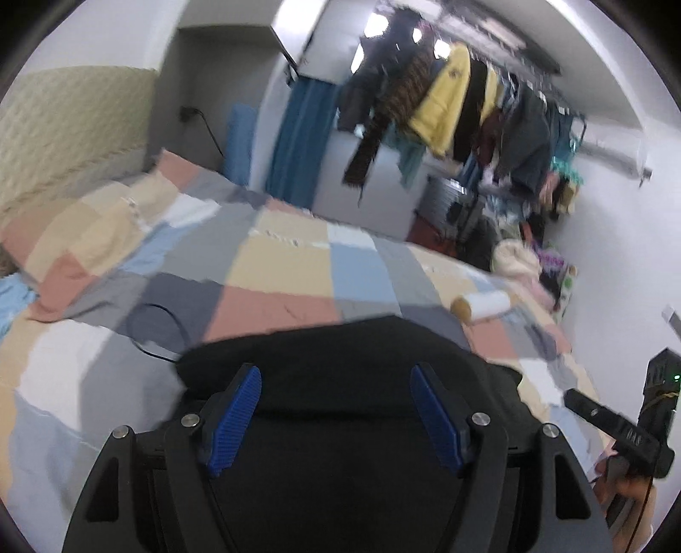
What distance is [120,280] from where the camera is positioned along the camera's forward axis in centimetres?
39.2

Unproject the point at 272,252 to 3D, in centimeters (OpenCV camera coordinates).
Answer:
(-16.6, -11.3, 65.2)

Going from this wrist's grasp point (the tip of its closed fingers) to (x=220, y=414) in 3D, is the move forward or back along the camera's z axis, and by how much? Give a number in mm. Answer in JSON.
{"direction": "back", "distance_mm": 55}

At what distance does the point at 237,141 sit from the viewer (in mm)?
864

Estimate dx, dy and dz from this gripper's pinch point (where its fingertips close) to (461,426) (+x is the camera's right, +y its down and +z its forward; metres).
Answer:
(0.039, 0.005, -0.063)

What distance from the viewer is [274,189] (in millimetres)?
2005

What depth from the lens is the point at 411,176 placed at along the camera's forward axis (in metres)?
1.62

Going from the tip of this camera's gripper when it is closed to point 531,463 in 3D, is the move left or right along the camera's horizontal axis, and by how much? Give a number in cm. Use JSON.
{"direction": "right", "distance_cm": 6.2}

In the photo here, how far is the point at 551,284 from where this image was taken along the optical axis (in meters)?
1.53

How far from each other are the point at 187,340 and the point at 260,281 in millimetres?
224

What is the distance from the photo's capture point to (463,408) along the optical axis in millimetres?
78

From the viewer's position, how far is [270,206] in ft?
2.87

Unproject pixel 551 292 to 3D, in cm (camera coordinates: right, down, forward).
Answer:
(164.3, -3.2, 150.9)

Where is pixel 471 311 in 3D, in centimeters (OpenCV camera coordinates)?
(35.0, 3.7, 61.8)

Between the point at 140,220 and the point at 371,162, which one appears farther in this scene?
the point at 371,162

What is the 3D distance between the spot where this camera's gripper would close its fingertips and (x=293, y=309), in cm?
40.5

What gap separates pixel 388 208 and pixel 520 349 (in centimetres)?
192.3

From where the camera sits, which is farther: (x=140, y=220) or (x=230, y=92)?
(x=230, y=92)

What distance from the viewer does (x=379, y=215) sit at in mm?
2354

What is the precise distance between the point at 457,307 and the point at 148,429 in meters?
0.70

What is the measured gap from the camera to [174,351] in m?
0.34

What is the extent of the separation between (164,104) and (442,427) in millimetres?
1404

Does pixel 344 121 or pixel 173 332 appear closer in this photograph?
pixel 173 332

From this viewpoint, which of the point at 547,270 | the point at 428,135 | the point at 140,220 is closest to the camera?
the point at 140,220

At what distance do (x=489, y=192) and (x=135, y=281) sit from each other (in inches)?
94.33

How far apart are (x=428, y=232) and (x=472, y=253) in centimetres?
41.7

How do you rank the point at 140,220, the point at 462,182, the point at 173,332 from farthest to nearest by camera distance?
1. the point at 462,182
2. the point at 140,220
3. the point at 173,332
